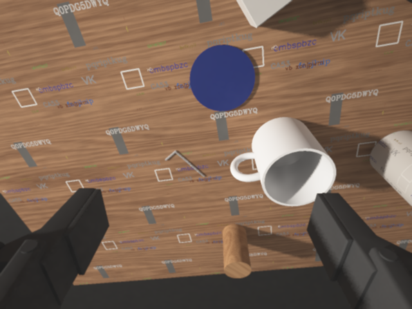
[INFO] closest to claw, the cylinder seen at (236, 251) or the coaster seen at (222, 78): The coaster.
[INFO] the mug left/right of gripper: Right.
